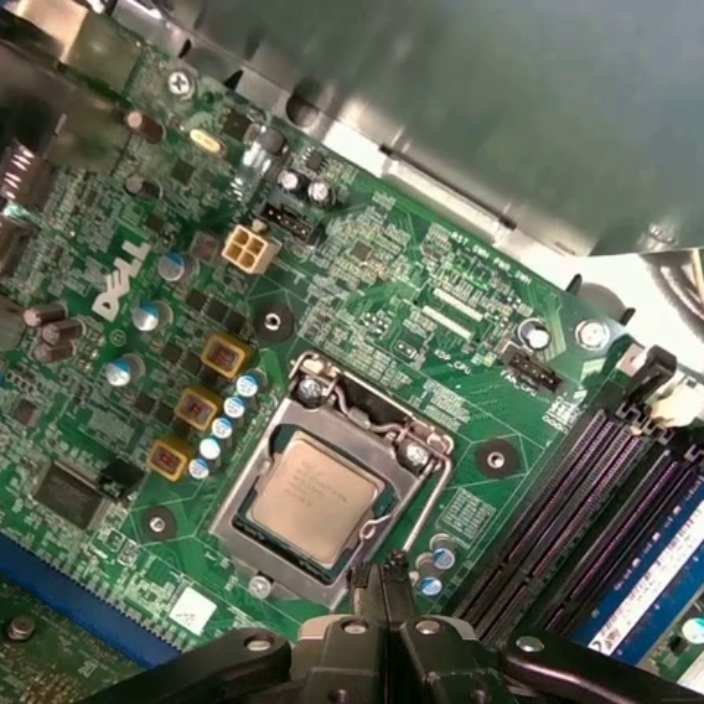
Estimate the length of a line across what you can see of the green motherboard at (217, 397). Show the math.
Actual size ~ 16.8 cm
Edges: (6, 272), (484, 555)
Size in pixels = sqrt((484 - 6)**2 + (555 - 272)**2) = 555 px
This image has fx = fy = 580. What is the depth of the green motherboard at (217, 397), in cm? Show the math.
Distance = focal length * actual size / size in pixels = 580 * 16.8 / 555 = 17.6 cm
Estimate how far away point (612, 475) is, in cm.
15.7
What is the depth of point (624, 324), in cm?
16.4
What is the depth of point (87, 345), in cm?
17.9
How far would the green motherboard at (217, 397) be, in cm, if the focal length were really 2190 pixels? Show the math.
Distance = focal length * actual size / size in pixels = 2190 * 16.8 / 555 = 66.3 cm
